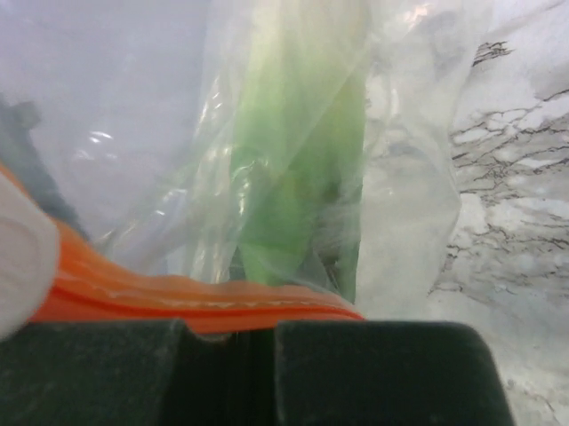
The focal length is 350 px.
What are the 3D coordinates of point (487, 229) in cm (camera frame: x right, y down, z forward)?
(13.7, 1.0, 23.6)

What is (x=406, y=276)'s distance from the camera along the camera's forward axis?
277 mm

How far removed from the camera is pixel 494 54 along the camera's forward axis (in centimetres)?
24.7

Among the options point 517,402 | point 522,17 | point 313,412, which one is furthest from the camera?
point 522,17

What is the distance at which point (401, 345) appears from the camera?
1.27 inches

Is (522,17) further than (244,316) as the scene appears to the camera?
Yes

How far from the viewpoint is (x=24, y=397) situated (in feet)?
0.10

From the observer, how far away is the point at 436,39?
0.28 m

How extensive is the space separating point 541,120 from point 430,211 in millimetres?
91

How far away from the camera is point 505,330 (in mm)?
219

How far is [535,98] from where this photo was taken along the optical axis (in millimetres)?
223

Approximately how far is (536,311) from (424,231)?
8.9cm

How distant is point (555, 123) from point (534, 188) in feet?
0.14

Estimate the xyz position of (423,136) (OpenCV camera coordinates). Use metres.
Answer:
(0.109, -0.063, 0.278)

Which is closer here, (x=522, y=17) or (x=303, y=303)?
(x=303, y=303)

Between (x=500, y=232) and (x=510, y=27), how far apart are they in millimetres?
145

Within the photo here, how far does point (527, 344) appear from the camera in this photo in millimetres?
208
